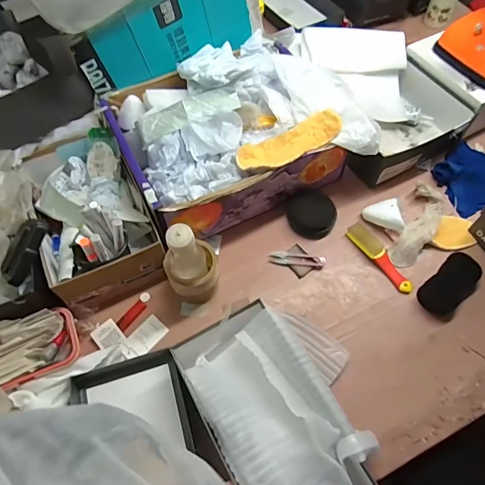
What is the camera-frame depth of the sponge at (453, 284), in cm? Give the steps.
Opposite edges: (474, 260), (426, 311)
Actual size across the line of sight: about 12.4 cm
Size in pixels = sqrt((474 - 426)^2 + (311 - 260)^2) = 70 px
Focal length: about 400 px
Depth = focal length * actual size / size in pixels = 400 * 12.4 / 70 = 70.9 cm
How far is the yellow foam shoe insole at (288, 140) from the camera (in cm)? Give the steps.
Opposite edges: (237, 166), (341, 120)
Actual size across the line of sight: about 19.9 cm
Size in pixels = sqrt((341 - 237)^2 + (166 - 120)^2) = 114 px
Depth = focal length * actual size / size in pixels = 400 * 19.9 / 114 = 69.8 cm
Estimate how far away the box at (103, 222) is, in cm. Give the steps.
Opposite edges: (47, 152), (116, 302)
Actual size across the line of sight: about 29.9 cm
Size in pixels = sqrt((116 - 47)^2 + (302 - 152)^2) = 165 px
Depth = focal length * actual size / size in pixels = 400 * 29.9 / 165 = 72.5 cm
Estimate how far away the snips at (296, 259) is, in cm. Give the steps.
Opposite edges: (268, 257), (325, 263)
Actual size across the line of sight: about 10.8 cm
Size in pixels = sqrt((325 - 268)^2 + (263 - 257)^2) = 57 px
Depth = focal length * actual size / size in pixels = 400 * 10.8 / 57 = 75.8 cm
